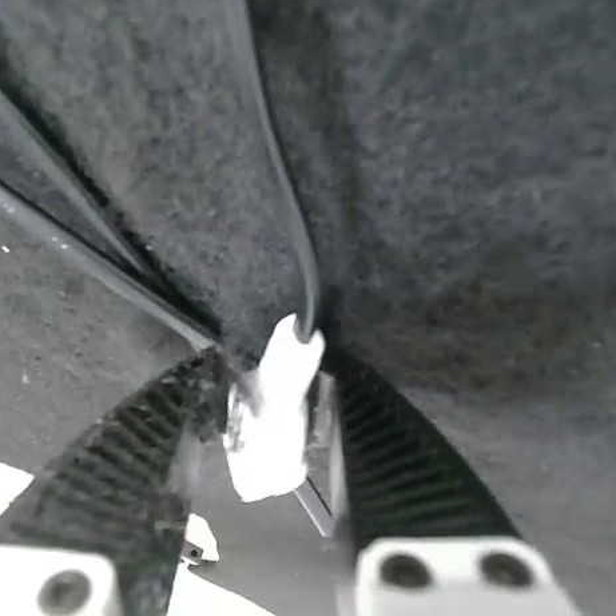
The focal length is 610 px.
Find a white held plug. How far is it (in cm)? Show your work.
Position in the image: (274, 429)
Endpoints: (228, 402), (309, 413)
Apparent size = √((309 - 228)² + (413 - 402)²) = 82 px
Real size ≈ 1.7 cm
Distance = focal length · real size / apparent size = 610 · 1.7 / 82 = 12.6 cm
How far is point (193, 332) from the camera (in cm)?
13.0
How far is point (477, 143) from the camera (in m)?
0.080
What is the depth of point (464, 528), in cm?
8.4
